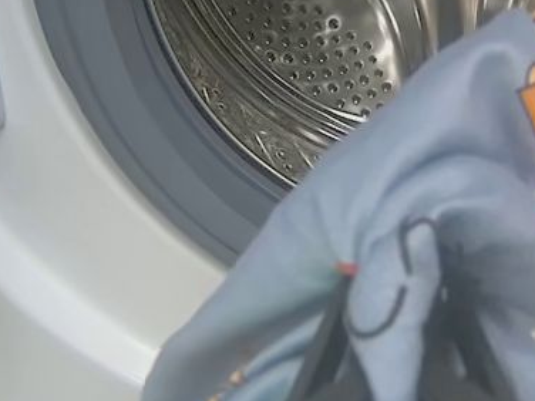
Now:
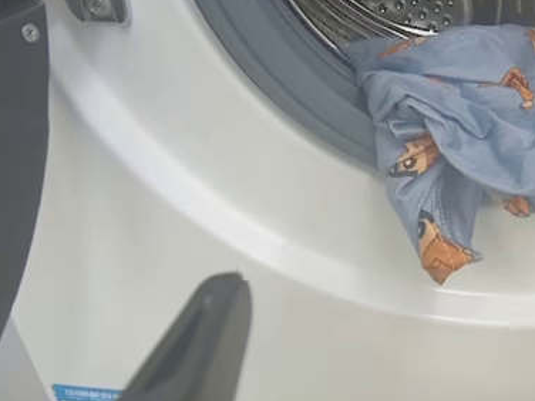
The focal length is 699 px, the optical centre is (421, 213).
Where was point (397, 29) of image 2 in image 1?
[330, 112]
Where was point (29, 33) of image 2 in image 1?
out of view
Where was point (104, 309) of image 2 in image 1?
out of view
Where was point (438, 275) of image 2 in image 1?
out of view
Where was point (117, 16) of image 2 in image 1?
out of view
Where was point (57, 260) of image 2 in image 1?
out of view
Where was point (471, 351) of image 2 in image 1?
out of view
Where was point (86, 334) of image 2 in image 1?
out of view
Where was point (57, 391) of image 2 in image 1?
out of view
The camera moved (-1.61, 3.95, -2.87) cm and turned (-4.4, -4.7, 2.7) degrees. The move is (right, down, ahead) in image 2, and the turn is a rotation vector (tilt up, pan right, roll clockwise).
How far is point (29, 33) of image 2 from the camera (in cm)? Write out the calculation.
Match in image 1: out of view, so can't triangulate
Estimated depth ≈ 28.3 cm
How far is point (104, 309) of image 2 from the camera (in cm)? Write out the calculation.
Match in image 1: out of view, so can't triangulate
Estimated depth ≈ 42.6 cm
